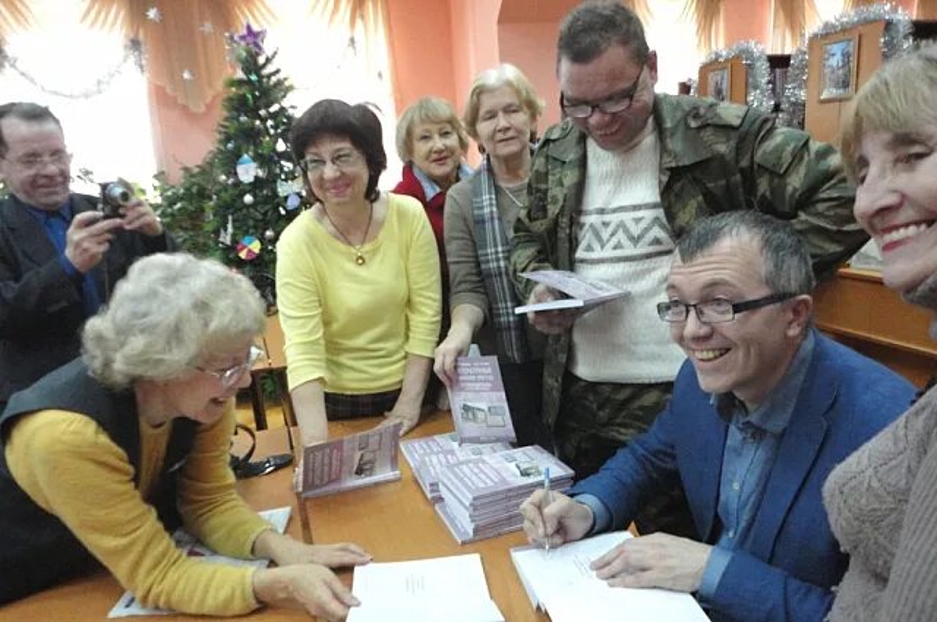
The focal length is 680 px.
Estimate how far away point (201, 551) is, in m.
1.43
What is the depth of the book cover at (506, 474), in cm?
143.3
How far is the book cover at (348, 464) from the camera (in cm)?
156.2
